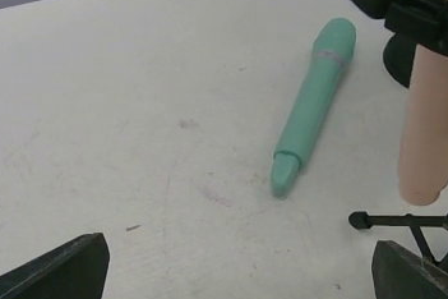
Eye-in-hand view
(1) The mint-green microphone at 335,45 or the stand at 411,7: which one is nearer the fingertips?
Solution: stand
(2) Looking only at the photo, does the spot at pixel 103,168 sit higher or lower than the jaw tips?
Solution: higher
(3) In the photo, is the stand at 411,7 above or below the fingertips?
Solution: above
